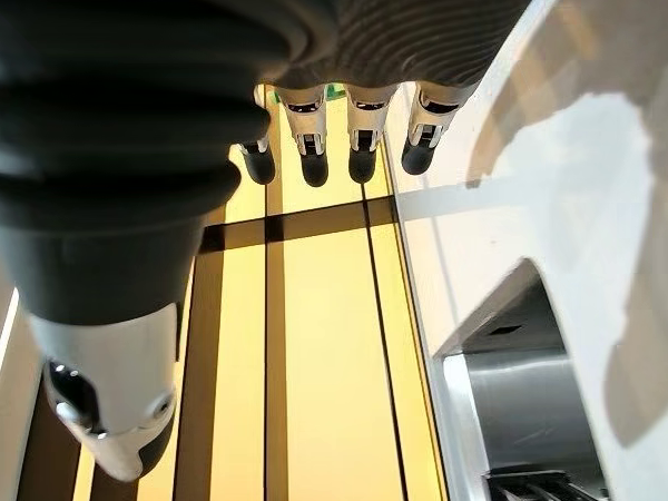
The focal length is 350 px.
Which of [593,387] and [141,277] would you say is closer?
[141,277]

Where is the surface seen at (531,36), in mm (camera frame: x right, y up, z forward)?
(61, 66, 119)

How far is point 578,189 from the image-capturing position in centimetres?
10.0

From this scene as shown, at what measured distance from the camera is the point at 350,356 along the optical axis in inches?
28.92

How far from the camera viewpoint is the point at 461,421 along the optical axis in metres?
0.475

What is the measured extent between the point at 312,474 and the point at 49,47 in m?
0.763

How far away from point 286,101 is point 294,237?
727 millimetres

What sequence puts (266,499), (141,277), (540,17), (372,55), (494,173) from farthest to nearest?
(266,499)
(494,173)
(540,17)
(372,55)
(141,277)

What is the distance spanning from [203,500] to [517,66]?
81.7 cm

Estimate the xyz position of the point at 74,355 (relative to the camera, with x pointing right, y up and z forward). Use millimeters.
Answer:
(-45, -18, 58)

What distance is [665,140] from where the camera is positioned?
7.1 cm

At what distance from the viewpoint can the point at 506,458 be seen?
43.8 centimetres

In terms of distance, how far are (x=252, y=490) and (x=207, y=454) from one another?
0.370 feet

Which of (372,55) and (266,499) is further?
(266,499)

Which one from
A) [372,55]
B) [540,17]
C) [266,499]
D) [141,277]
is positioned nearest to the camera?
[141,277]

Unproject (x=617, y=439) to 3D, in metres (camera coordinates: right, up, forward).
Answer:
(0.070, -0.047, 0.090)

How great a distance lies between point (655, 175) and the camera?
74 millimetres

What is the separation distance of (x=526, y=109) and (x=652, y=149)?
0.059 meters

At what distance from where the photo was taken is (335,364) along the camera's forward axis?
2.398 feet

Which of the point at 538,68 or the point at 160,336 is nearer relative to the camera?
the point at 160,336

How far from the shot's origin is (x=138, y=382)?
6.6 centimetres

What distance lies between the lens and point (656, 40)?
71mm

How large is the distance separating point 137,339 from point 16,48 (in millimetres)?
45
